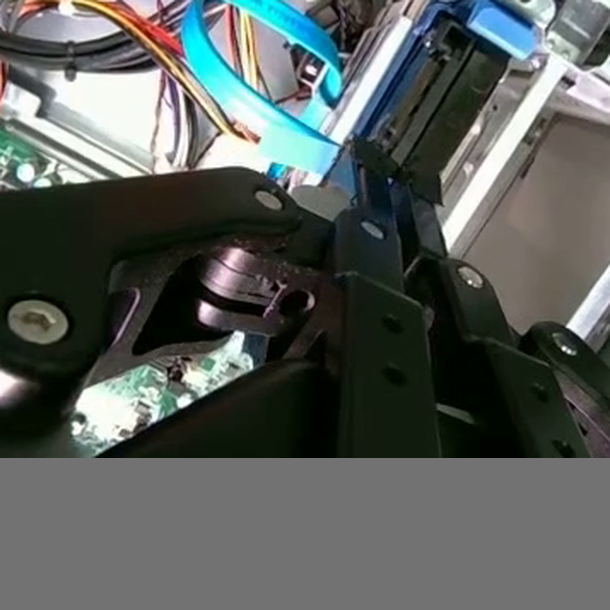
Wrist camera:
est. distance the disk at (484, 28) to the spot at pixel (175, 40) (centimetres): 12.5
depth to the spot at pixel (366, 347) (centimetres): 8.5
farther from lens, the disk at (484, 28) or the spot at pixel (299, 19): spot at pixel (299, 19)
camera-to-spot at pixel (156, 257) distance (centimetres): 9.3
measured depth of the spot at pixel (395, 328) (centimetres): 9.3
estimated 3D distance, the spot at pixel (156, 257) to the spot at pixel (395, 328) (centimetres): 3.4
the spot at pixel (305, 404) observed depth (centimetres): 8.4
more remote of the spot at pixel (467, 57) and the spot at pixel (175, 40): spot at pixel (175, 40)
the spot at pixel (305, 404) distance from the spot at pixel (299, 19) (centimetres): 15.0
